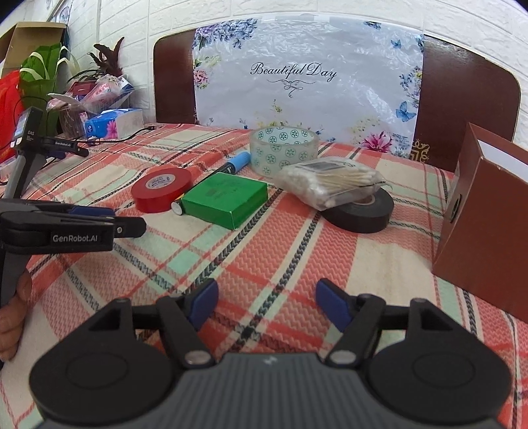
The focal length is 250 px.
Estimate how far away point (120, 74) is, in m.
0.574
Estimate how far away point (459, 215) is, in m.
0.134
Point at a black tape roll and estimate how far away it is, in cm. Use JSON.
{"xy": [367, 218], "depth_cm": 20.2}
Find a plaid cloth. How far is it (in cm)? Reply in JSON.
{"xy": [266, 265], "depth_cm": 17.5}
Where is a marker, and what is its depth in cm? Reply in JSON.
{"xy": [237, 163], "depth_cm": 29.6}
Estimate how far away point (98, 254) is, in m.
0.174
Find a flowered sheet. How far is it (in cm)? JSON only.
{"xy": [345, 79], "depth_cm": 35.6}
